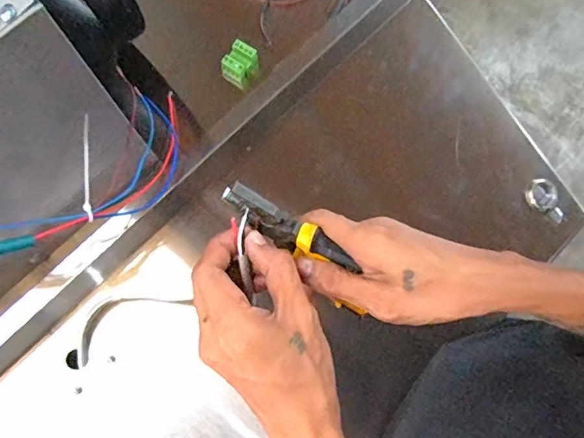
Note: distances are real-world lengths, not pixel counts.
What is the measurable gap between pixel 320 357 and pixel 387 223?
104mm

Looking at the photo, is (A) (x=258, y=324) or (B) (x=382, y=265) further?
(B) (x=382, y=265)

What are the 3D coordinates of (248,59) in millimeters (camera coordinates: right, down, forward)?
(-40, -147, 462)

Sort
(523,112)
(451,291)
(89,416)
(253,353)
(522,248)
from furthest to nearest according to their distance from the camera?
(523,112)
(522,248)
(89,416)
(451,291)
(253,353)

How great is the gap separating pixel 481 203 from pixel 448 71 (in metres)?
0.152

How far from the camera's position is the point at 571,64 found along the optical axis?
1555 mm

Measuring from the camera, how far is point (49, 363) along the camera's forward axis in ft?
1.489

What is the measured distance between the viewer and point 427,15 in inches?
21.02

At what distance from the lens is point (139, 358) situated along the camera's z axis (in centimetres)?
47.9

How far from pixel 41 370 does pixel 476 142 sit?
0.498m

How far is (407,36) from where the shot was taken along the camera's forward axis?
523 mm

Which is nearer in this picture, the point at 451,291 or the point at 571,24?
the point at 451,291

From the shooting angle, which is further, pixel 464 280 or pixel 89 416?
pixel 89 416

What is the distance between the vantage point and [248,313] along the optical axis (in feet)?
0.973

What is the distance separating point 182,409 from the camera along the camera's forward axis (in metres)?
0.481

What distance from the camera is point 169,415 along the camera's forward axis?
1.566 ft

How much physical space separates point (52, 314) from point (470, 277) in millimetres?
377

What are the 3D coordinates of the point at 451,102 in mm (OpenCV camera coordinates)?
(175, -128, 547)

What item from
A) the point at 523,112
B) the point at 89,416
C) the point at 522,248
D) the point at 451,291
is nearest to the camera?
the point at 451,291

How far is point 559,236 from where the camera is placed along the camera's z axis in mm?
582

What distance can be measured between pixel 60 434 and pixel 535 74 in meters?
1.589

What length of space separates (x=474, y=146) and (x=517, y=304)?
278 millimetres

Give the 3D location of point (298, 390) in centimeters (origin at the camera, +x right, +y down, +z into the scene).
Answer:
(0.4, 10.2, 29.7)
